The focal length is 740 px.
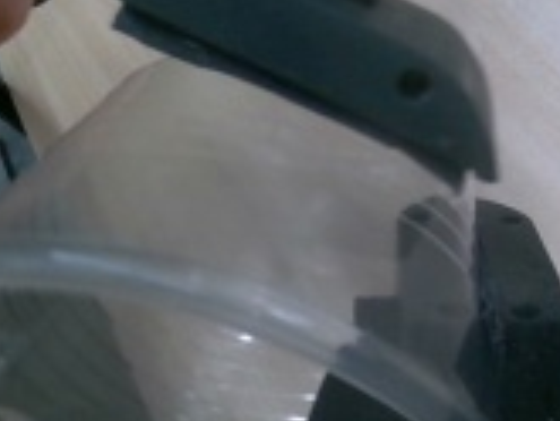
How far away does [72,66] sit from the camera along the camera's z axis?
27.9cm

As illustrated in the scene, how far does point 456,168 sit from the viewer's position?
0.070m

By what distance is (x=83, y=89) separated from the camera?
271 mm

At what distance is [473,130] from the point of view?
2.64 inches

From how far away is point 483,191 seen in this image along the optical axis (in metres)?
0.164

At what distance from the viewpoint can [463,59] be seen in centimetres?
7.1

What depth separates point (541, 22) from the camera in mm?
166

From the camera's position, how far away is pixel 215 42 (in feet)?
0.230
